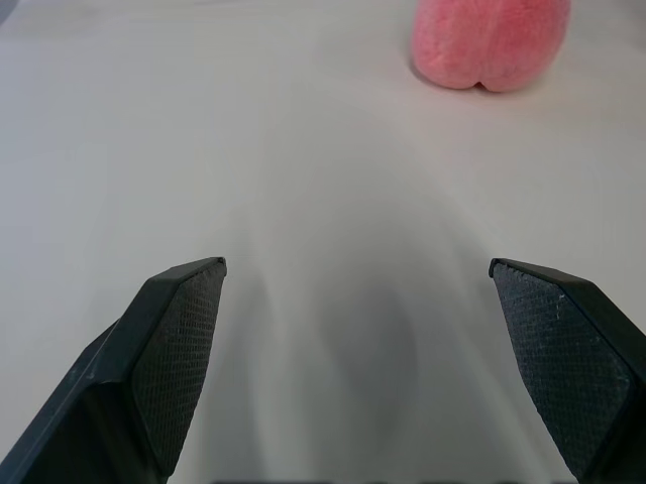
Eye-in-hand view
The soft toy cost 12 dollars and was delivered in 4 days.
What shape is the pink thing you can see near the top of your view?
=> It's rounded, with a small notch at its lower edge.
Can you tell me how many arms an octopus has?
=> Eight arms
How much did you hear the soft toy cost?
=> 12 dollars
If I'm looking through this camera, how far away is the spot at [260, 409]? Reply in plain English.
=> About 10.6 centimetres from the camera.
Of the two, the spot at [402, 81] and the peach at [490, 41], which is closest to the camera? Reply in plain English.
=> It looks like the peach at [490, 41] is nearer.
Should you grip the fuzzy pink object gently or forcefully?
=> Gently
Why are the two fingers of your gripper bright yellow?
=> They aren't yellow; my gripper's fingers are black.
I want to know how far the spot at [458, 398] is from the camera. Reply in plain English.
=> 10.3 centimetres from the camera.
